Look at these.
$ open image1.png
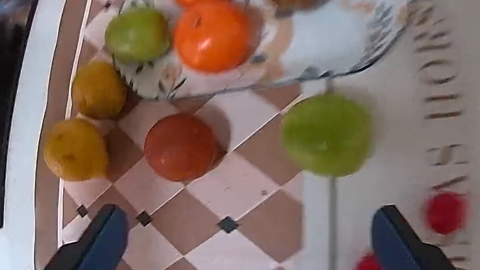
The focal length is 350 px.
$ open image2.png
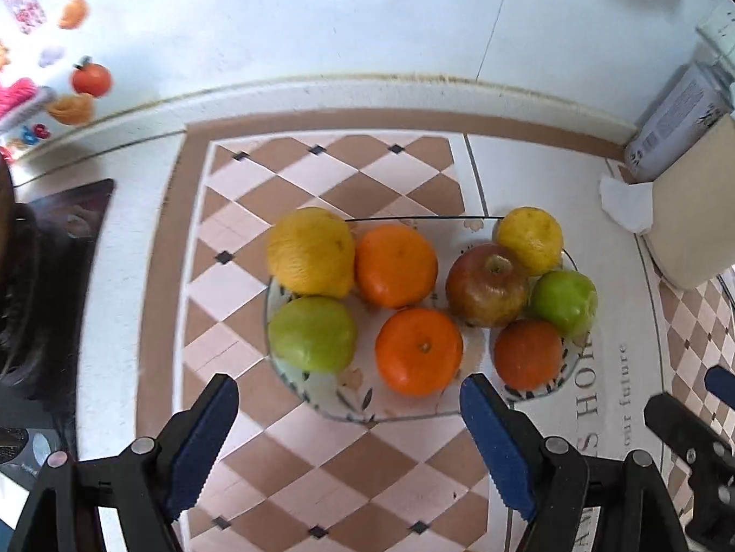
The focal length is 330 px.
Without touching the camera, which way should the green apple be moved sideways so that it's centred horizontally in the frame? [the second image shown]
Left

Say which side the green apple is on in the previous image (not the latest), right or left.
Left

